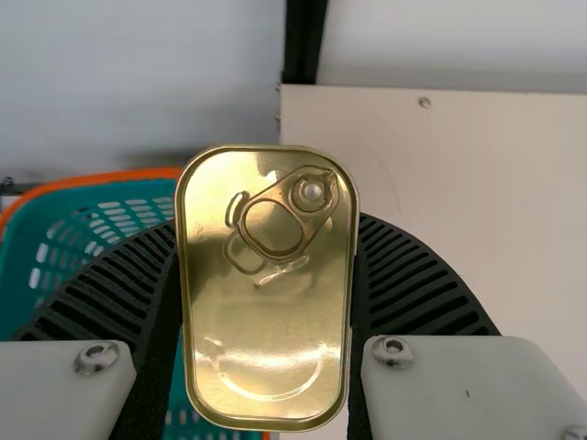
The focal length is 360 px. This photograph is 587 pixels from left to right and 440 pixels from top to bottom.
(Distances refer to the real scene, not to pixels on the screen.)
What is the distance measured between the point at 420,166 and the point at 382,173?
4.5 cm

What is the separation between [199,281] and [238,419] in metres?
0.046

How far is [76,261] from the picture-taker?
479mm

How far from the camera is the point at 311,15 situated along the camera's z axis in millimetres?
335

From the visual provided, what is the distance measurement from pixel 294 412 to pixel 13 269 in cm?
39.7

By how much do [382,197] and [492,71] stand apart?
0.252 m

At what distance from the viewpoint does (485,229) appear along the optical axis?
36.7 centimetres

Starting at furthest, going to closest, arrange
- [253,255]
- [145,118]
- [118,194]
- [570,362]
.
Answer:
[145,118] → [118,194] → [570,362] → [253,255]

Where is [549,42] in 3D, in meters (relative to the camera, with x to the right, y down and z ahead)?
(0.304, -0.204, 0.421)

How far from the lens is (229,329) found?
110mm

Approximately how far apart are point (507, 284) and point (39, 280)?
0.509 metres

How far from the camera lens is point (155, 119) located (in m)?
0.566

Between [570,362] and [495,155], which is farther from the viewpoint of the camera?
[495,155]

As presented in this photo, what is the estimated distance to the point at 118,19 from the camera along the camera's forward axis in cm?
39.1

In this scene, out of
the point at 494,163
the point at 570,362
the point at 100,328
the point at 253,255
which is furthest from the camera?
the point at 494,163

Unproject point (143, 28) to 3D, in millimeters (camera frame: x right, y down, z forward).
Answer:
(-170, -210, 402)

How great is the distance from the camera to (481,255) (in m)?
0.358

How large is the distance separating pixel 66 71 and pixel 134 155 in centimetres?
22.1

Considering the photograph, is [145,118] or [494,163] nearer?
[494,163]

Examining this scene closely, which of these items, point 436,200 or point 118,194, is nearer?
point 436,200

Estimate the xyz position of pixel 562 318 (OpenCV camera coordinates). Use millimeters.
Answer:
(258, 100, 340)

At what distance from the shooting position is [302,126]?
1.310ft

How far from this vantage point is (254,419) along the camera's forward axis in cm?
11.3
